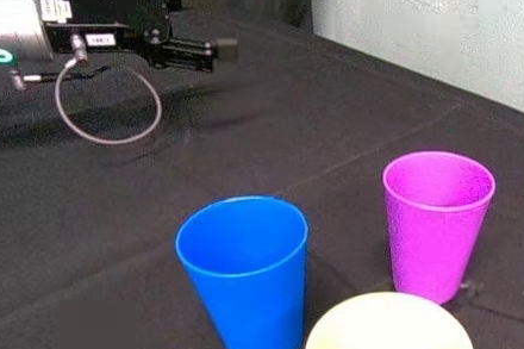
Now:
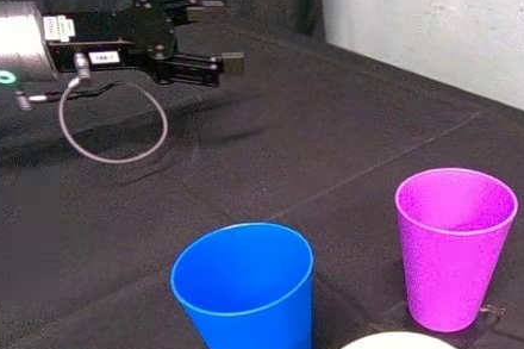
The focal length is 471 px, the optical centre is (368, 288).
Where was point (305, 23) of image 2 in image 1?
[294, 15]
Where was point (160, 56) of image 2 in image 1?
[155, 40]
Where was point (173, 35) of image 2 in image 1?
[168, 20]
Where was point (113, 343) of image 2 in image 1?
[113, 312]
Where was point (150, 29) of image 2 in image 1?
[146, 13]
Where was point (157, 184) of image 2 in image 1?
[151, 165]
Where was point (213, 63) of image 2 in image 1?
[208, 49]
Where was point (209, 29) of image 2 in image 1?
[198, 17]
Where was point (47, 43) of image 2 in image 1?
[44, 24]
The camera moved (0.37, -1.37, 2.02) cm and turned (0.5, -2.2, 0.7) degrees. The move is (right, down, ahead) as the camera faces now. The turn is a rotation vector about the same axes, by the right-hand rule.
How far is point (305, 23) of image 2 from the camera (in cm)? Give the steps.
In image 1: (294, 15)
Lens distortion: small
With the camera's turn undone = (294, 15) rotated by (-0.5, 2.2, -0.7) degrees = (309, 23)
Disparity in x = 309 - 305 = 4 px, too small to triangulate
Estimated depth ≈ 98.0 cm
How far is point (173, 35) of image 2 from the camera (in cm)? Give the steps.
In image 1: (168, 20)
Lens distortion: small
With the camera's turn undone = (168, 20) rotated by (-0.5, 2.2, -0.7) degrees = (187, 32)
Disparity in x = 187 - 173 = 14 px
Pixels from centre = 187 - 368 = -181 px
Depth = (focal length * move right - pixels from centre * move ahead) / disparity = (471 * 0.37 - (-181) * 2.02) / 14 = (174.27 - (-365.62)) / 14 = 539.89 / 14 = 38.6 cm
